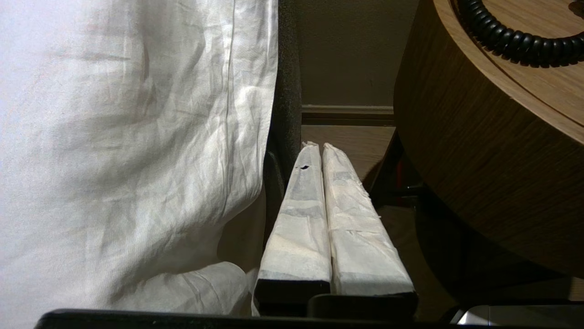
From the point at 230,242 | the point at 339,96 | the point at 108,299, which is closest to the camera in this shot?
the point at 108,299

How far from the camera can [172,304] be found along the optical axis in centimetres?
16.5

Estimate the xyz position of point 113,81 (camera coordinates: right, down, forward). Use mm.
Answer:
(-93, -45, 151)

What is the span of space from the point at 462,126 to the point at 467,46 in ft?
0.199

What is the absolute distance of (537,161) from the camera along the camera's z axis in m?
0.201

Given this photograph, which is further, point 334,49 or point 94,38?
point 334,49

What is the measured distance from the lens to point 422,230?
29.70 inches

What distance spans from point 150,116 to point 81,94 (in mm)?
35

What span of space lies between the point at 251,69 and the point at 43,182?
0.505ft

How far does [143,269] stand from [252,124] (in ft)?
0.419

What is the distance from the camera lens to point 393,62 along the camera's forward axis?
2.246 ft

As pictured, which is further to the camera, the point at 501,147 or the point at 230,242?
the point at 230,242

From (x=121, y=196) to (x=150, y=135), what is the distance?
0.039 metres

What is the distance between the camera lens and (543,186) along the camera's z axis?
0.210m

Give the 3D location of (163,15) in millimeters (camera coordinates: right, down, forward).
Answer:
(-83, -97, 186)

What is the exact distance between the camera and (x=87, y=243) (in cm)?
13.3

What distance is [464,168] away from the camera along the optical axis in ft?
0.854

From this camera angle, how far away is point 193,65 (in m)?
0.203

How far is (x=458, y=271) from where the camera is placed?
70.0 centimetres

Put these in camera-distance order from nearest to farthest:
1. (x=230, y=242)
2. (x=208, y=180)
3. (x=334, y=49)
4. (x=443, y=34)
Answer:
(x=208, y=180) → (x=443, y=34) → (x=230, y=242) → (x=334, y=49)

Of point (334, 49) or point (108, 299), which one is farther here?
point (334, 49)

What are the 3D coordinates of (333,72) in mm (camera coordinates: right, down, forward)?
(97, -237, 733)
